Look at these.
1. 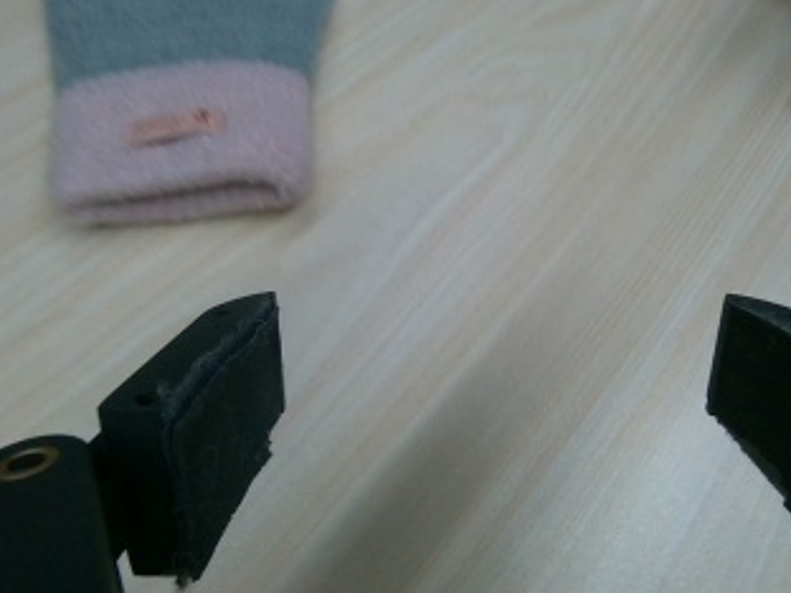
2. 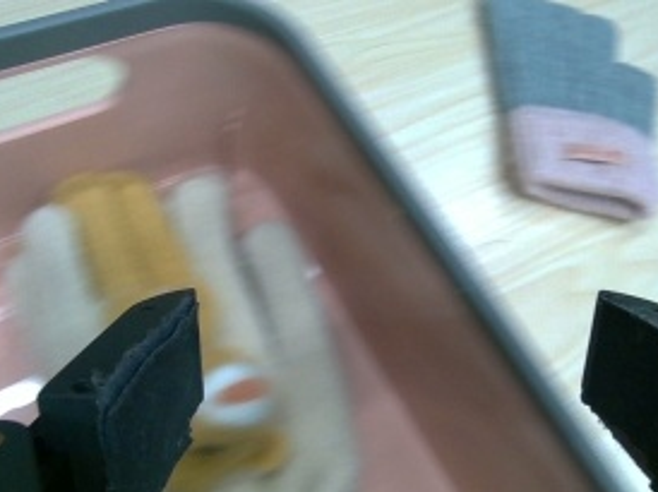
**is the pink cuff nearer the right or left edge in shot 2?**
Right

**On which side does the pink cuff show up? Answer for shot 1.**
Left

